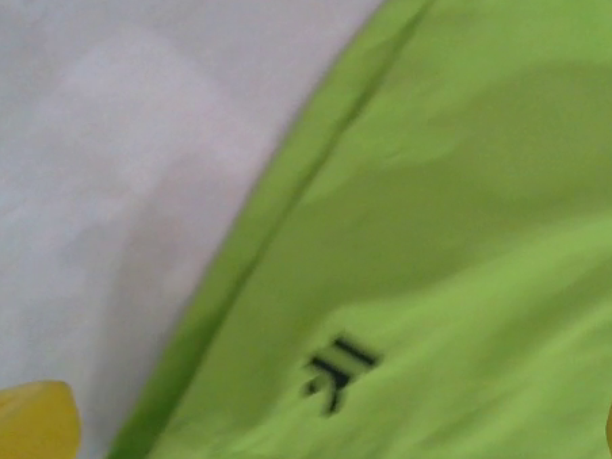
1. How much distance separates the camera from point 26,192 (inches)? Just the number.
6.9
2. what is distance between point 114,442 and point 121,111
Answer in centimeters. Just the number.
10.9
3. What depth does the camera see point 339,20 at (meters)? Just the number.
0.208
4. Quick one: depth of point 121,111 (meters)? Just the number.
0.183
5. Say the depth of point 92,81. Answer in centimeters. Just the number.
18.1
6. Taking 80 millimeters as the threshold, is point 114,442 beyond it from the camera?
yes
